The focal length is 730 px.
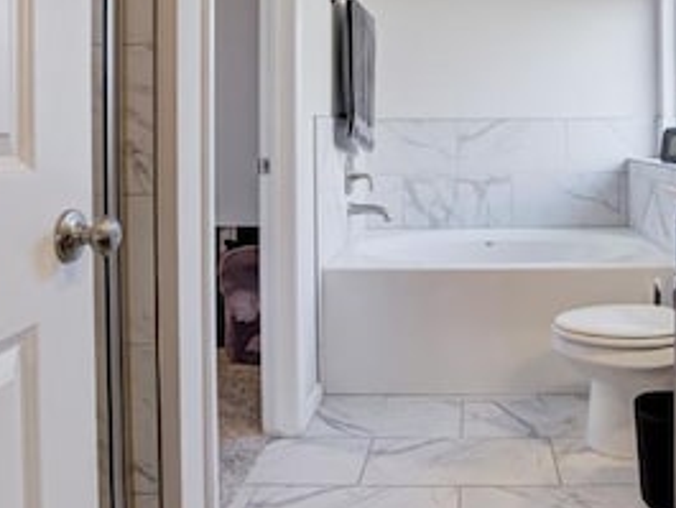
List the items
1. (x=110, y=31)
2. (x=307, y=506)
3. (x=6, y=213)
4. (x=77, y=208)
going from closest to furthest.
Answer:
(x=6, y=213) < (x=77, y=208) < (x=110, y=31) < (x=307, y=506)

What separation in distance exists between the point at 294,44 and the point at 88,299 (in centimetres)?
157

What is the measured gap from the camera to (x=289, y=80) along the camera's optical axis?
2417 millimetres

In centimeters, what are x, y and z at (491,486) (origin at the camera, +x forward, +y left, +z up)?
(222, -46, -67)

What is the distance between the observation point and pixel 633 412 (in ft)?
7.15

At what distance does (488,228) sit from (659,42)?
131 centimetres

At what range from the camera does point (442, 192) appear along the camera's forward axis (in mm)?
3772

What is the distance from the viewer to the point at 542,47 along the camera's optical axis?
3605 millimetres

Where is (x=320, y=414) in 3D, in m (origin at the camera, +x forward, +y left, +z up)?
(2.84, 0.04, -0.57)

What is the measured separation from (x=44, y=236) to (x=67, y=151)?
4.6 inches

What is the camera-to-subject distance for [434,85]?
12.1 feet

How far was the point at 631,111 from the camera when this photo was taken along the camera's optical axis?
11.8ft

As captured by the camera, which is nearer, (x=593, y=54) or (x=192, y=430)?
(x=192, y=430)

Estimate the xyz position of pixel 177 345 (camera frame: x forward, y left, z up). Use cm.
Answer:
(156, 31, -17)

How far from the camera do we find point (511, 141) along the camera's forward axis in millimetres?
3695

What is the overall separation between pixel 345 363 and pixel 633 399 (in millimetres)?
1145

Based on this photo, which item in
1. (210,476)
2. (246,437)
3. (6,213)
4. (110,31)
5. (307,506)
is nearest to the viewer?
(6,213)

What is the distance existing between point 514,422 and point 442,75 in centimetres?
184

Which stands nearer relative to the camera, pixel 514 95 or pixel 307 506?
pixel 307 506

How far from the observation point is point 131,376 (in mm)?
1569

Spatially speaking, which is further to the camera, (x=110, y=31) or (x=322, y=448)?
(x=322, y=448)

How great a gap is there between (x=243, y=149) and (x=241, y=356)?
91cm

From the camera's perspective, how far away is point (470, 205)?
148 inches
